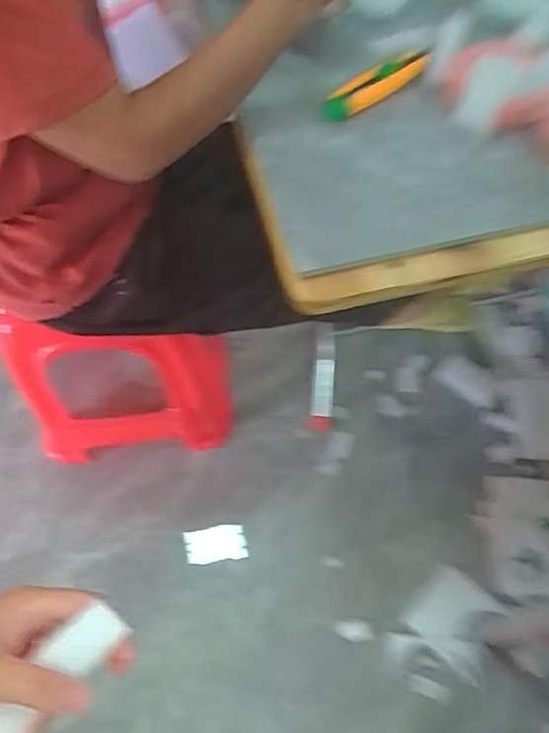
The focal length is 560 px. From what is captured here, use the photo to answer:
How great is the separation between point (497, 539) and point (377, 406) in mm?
358

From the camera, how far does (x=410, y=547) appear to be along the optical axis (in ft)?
3.59

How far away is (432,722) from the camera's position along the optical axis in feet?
3.13

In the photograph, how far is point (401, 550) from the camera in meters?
1.09

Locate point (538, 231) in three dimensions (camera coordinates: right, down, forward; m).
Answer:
(0.248, -0.127, 0.526)

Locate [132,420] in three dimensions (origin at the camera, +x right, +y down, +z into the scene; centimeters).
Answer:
(-27.3, 10.4, 107.9)

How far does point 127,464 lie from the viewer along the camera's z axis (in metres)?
1.18

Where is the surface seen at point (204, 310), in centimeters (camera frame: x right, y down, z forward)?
(-9.6, -7.7, 77.4)

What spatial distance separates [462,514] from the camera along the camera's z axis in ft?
3.69

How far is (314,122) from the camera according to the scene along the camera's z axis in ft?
1.94

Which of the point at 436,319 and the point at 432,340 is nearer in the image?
the point at 436,319

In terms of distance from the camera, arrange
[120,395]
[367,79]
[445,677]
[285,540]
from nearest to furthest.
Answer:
[367,79]
[445,677]
[285,540]
[120,395]

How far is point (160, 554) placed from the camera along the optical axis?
1.09 metres

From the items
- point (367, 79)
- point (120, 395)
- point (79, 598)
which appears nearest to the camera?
point (79, 598)

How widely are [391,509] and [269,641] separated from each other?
34.5 centimetres

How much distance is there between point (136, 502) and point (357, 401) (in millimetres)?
519

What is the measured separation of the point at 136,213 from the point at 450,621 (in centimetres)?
86.8

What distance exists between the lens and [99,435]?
1.08 m

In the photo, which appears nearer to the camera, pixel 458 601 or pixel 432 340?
pixel 458 601

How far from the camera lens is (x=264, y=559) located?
3.560 ft

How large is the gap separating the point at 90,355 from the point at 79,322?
644 millimetres

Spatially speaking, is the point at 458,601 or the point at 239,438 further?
the point at 239,438

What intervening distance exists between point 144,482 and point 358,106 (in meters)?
0.84
